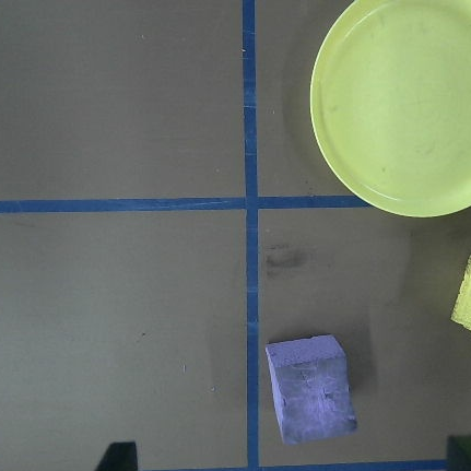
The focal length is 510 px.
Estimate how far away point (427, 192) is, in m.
0.413
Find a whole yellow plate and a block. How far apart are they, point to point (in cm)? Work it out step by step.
Whole yellow plate: at (426, 86), depth ≈ 40.5 cm
Block: at (315, 410), depth ≈ 38.0 cm
Offset across the image ≈ 26.9 cm
Depth offset = 40.5 - 38.0 = 2.5 cm
Straight-line distance = √(offset across the image² + depth offset²) = √(26.9² + 2.5²) = 27.0 cm
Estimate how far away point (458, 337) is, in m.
0.439
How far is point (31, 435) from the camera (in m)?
0.433
